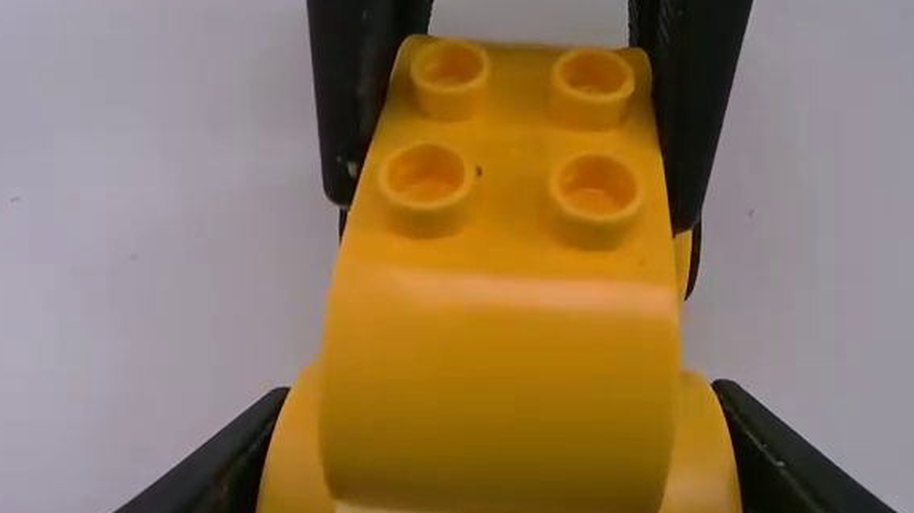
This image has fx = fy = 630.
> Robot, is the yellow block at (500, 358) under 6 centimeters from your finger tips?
yes
